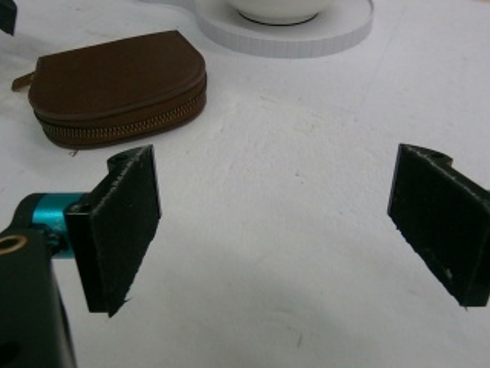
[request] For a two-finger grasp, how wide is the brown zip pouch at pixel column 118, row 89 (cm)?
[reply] approx. 9.8cm
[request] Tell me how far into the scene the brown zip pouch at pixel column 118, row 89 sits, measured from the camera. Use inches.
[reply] approx. 7.6in
